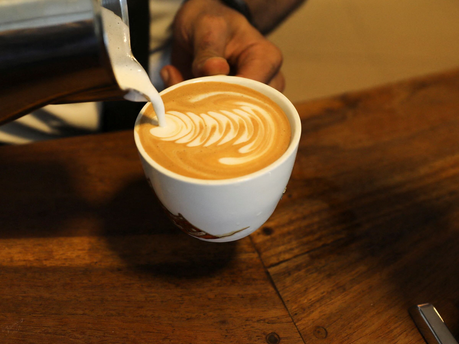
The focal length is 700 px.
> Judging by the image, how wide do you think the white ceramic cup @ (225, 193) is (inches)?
3.5 inches.
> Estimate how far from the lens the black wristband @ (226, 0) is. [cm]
56.1 centimeters.
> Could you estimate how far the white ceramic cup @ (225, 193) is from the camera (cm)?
35.9 centimeters.
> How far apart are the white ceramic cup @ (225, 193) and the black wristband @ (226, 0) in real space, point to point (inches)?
9.6 inches.
